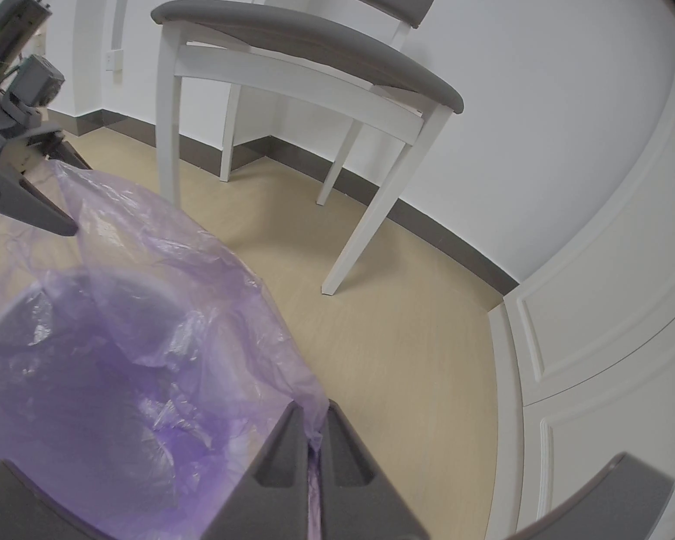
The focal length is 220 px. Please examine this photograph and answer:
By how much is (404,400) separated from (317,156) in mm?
839

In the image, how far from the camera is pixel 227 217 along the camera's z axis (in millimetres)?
547

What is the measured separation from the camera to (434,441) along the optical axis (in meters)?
0.377

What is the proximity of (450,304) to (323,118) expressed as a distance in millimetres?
776

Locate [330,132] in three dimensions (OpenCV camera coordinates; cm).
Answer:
(-1.6, -50.3, 75.4)

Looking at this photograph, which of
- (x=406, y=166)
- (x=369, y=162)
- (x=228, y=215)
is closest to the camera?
(x=406, y=166)

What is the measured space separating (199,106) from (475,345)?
3.640 ft

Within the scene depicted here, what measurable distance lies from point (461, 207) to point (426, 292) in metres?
0.368

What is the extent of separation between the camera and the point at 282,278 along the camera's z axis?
1.617 feet

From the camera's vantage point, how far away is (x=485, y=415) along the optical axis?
469mm

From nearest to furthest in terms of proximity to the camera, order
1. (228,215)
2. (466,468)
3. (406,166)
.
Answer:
(406,166) → (466,468) → (228,215)

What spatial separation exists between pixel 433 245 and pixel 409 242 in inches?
5.60

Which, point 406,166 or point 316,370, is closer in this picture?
point 406,166

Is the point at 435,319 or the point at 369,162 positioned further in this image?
the point at 369,162

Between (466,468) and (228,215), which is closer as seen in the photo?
(466,468)

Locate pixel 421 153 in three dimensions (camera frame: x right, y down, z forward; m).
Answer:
(0.118, -0.161, 0.288)

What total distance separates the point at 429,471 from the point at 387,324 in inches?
13.27

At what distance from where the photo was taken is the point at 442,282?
766mm

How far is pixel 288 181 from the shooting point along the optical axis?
2.586 feet

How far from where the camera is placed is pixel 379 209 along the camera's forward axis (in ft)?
1.175

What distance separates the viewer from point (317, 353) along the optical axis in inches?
16.15

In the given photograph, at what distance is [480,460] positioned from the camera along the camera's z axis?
379 millimetres

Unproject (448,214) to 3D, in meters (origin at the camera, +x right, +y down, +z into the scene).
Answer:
(0.427, -0.213, 0.818)
